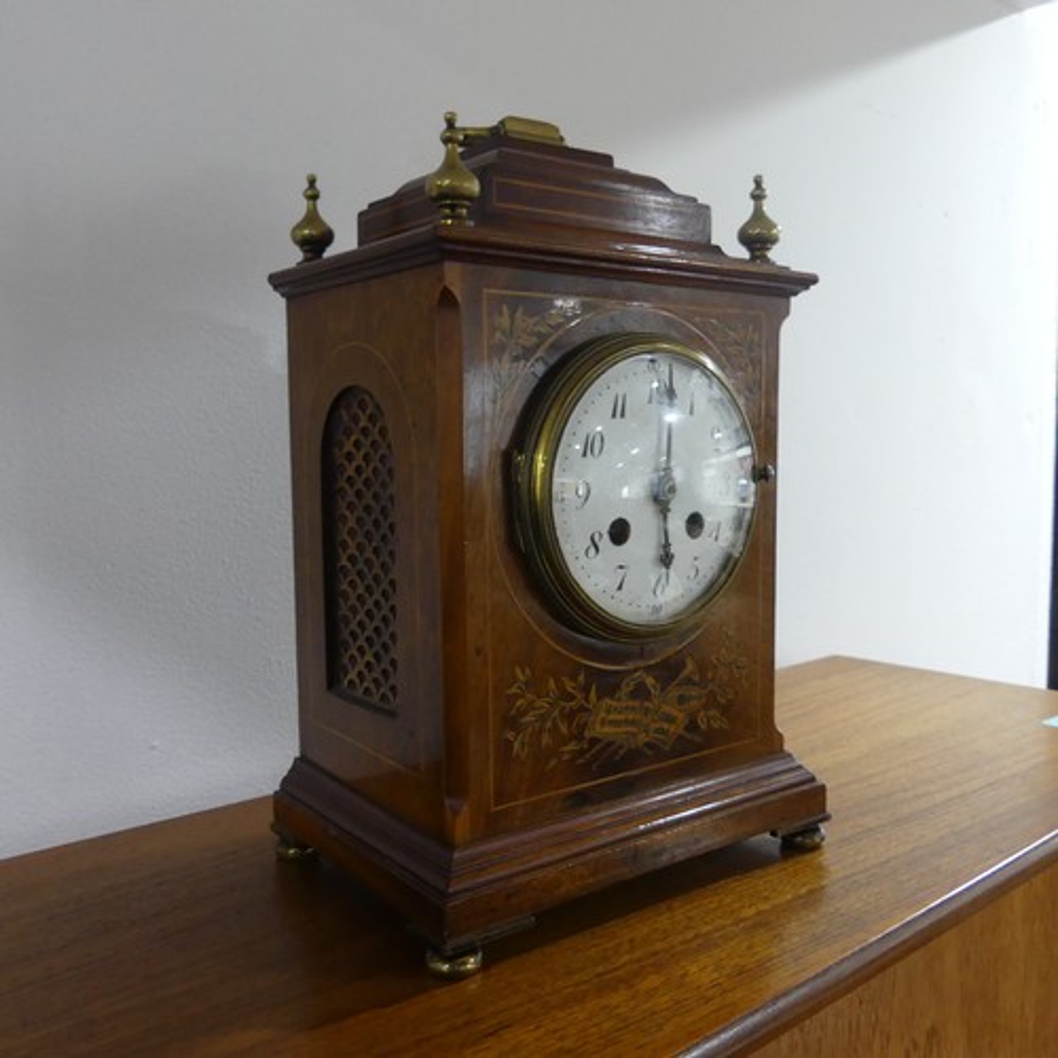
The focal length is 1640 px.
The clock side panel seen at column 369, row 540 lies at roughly 730mm from the camera.
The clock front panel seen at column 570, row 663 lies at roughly 703mm from the camera.
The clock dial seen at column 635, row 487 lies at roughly 710mm from the camera.
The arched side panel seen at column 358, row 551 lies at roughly 739mm from the camera.
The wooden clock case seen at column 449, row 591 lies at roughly 669mm from the camera.
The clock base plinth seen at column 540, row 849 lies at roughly 687mm from the camera.
